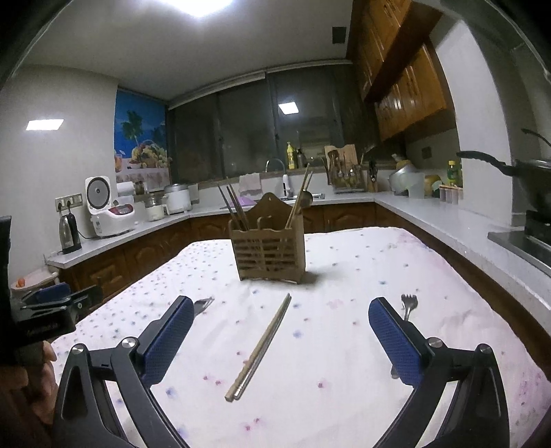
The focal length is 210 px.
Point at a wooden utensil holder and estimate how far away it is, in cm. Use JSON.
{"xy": [269, 248], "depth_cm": 43.4}
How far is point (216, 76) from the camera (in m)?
1.81
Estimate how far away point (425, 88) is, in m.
0.69
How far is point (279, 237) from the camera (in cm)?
41.8
